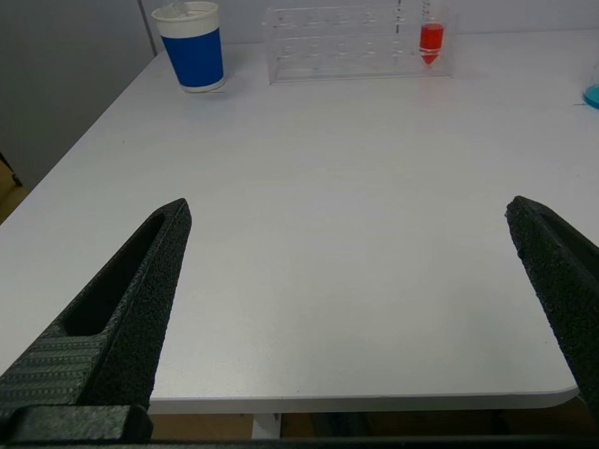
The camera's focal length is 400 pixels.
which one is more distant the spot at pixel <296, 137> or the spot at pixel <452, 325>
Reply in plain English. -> The spot at pixel <296, 137> is more distant.
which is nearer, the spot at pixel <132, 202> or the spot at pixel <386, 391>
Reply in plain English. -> The spot at pixel <386, 391>, I think.
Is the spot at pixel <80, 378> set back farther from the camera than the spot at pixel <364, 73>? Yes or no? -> no
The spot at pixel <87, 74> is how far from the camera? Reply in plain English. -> It's roughly 31.2 inches from the lens.
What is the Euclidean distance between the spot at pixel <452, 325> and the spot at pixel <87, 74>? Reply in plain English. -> Somewhere around 32.6 inches.
